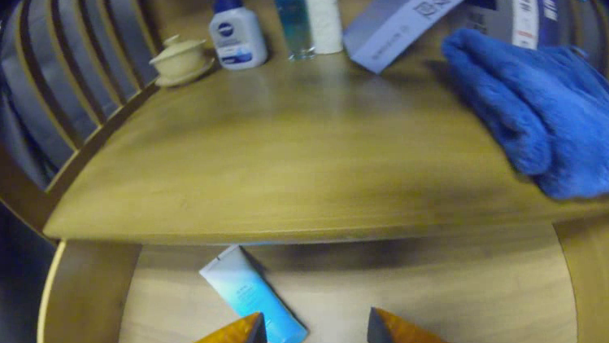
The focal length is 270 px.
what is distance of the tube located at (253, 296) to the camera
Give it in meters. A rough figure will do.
Around 0.18 m
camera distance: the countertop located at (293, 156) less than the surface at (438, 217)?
No
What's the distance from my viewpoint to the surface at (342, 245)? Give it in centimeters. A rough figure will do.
Around 23 cm
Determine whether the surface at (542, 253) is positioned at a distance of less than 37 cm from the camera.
Yes
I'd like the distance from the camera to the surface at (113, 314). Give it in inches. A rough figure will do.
Around 7 in
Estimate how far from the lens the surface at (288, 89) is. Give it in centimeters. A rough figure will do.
Around 24 cm
